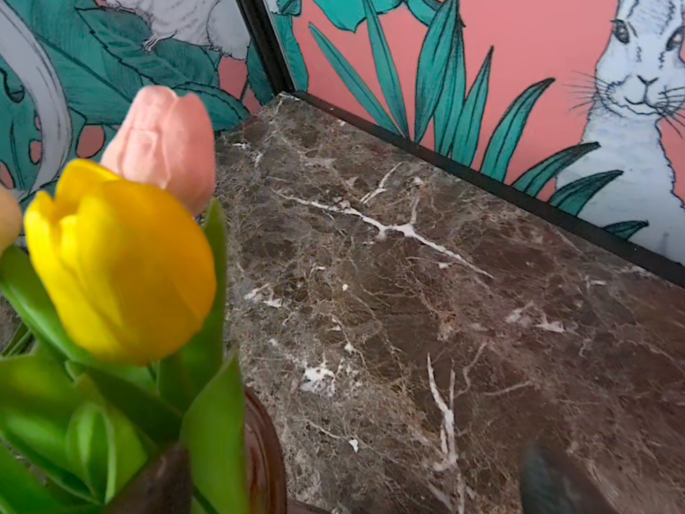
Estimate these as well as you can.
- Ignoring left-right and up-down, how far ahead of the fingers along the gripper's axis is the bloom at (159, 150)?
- About 7.4cm
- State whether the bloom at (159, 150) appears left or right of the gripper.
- Left
